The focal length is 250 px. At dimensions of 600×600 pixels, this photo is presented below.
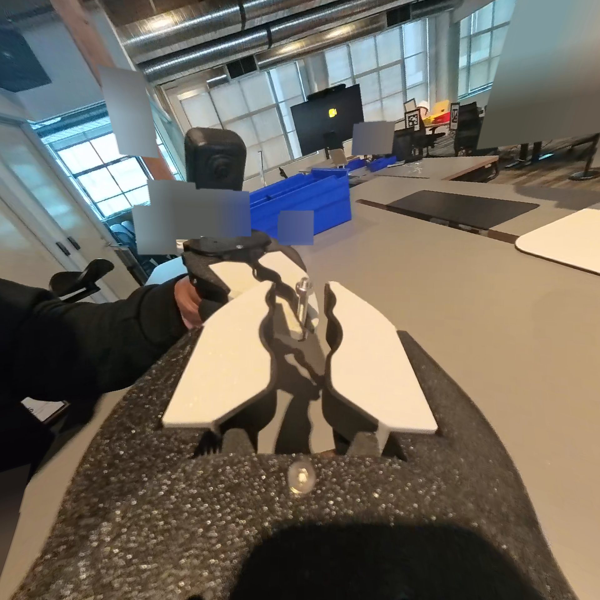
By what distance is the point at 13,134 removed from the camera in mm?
2838

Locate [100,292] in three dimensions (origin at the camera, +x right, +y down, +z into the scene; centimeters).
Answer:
(-236.3, -9.4, 297.7)

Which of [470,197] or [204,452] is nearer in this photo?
[204,452]

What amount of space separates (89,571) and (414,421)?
65 millimetres

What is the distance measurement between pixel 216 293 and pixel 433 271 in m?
0.267

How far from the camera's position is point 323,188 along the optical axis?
1.634 ft

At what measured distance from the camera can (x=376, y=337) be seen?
87mm

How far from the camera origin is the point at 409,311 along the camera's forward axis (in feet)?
0.892

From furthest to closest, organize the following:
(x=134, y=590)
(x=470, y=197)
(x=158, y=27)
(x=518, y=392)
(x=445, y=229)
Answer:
1. (x=158, y=27)
2. (x=470, y=197)
3. (x=445, y=229)
4. (x=518, y=392)
5. (x=134, y=590)

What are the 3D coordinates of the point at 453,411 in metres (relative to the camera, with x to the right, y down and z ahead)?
(0.039, 0.029, 0.064)

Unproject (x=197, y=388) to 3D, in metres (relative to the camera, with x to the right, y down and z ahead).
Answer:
(-0.028, 0.024, 0.069)

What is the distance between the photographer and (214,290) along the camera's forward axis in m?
0.180

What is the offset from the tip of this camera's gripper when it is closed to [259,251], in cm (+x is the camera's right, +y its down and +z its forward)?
(-3.5, -3.2, 7.6)

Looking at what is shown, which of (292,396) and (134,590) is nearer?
(134,590)

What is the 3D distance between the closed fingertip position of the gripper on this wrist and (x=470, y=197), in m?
0.488

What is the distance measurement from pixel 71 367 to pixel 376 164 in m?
3.698

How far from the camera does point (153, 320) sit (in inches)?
11.00

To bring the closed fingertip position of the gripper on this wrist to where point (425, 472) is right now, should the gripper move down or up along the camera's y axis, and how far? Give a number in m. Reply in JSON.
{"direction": "down", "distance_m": 0.044}

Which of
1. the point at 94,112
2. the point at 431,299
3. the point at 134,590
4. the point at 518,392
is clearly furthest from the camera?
the point at 94,112

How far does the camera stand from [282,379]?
24.9cm

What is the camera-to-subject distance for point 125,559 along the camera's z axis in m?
0.039

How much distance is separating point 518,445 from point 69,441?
15.52 inches

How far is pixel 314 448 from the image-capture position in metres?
0.185

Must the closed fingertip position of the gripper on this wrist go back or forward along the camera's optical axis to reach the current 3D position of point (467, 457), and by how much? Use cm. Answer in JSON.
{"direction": "back", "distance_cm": 8.8}

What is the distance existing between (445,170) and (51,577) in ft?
9.592

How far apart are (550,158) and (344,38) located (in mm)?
4256

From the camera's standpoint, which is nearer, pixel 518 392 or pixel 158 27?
pixel 518 392
